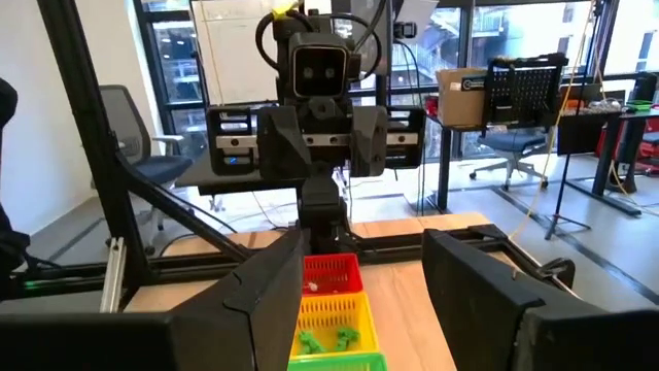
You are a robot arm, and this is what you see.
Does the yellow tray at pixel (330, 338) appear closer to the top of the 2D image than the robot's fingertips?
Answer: no
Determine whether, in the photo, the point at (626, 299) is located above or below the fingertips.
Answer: below
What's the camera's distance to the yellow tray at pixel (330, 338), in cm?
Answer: 49.0
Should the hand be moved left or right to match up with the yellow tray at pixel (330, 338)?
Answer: left
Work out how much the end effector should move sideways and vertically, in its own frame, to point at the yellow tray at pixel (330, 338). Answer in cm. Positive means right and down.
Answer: [-2.0, 32.9]
